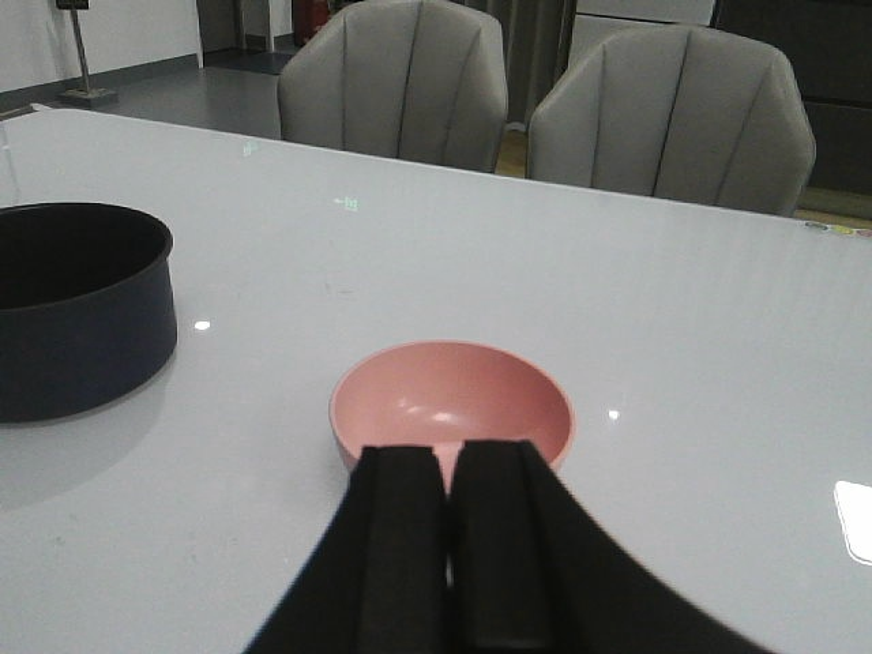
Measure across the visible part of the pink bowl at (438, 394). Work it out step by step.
Actual size ≈ 13.5 cm
Edge pixels: (330, 414), (572, 414)
Size in pixels = 572 - 330 = 242 px
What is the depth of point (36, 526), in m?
0.35
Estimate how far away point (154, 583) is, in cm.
32.7
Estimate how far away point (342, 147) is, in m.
1.43
